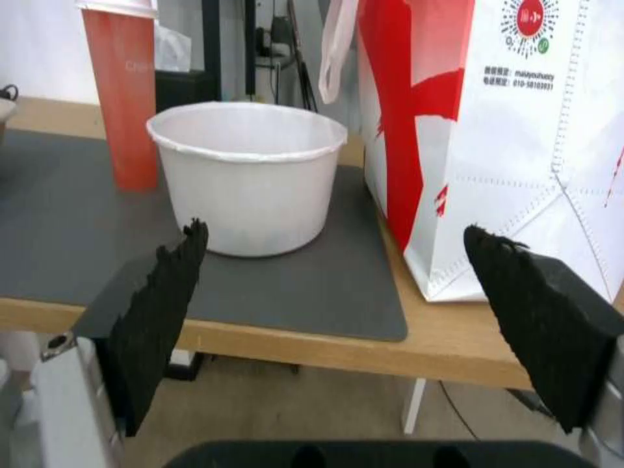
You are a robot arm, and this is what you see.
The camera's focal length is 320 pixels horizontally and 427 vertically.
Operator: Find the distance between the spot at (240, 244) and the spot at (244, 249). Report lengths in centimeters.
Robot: 0.6 centimeters.
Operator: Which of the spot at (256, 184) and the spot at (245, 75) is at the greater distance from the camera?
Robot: The spot at (245, 75).
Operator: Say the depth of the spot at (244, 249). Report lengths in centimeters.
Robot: 33.0 centimeters.
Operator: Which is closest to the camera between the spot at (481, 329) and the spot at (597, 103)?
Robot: The spot at (597, 103).
